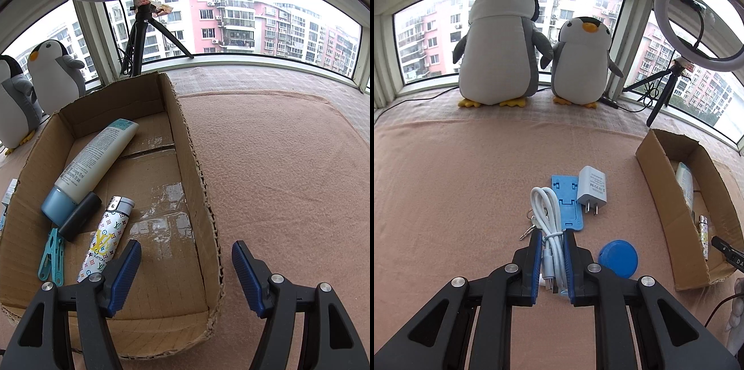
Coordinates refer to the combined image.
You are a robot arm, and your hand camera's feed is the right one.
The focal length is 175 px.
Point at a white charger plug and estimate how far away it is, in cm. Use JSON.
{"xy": [592, 189], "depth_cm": 20.3}
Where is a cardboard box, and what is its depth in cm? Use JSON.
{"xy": [664, 199], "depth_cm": 21.2}
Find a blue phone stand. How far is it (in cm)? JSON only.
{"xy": [567, 199], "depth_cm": 21.6}
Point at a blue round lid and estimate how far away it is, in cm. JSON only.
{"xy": [619, 258], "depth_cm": 17.5}
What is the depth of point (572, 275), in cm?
7.5
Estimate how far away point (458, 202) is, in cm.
19.8
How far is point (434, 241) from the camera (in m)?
0.165
